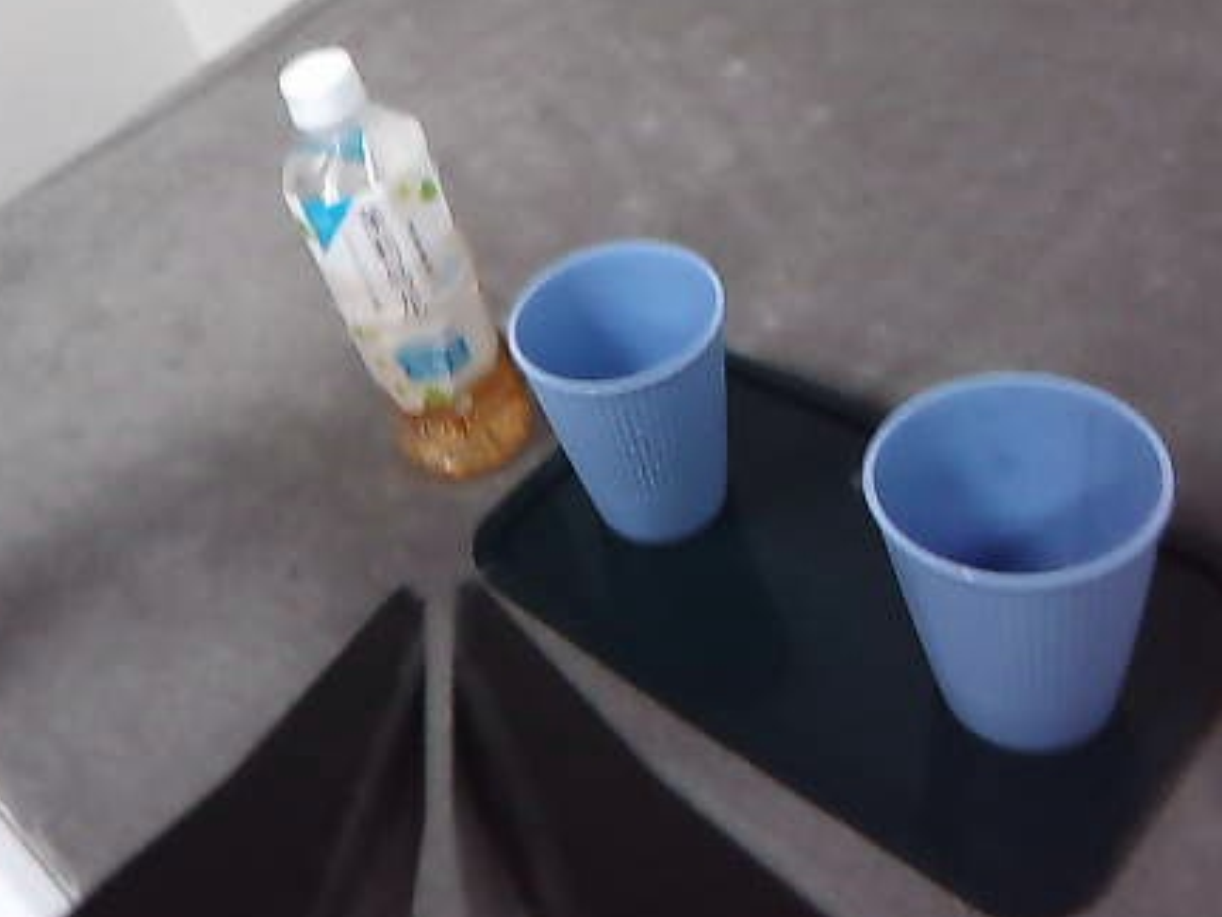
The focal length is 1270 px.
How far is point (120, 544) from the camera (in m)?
0.628
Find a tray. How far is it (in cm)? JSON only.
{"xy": [765, 629], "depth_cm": 48.3}
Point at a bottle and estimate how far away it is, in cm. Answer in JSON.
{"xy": [363, 185], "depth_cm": 49.6}
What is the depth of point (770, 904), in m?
0.072
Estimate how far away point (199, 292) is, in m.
0.767
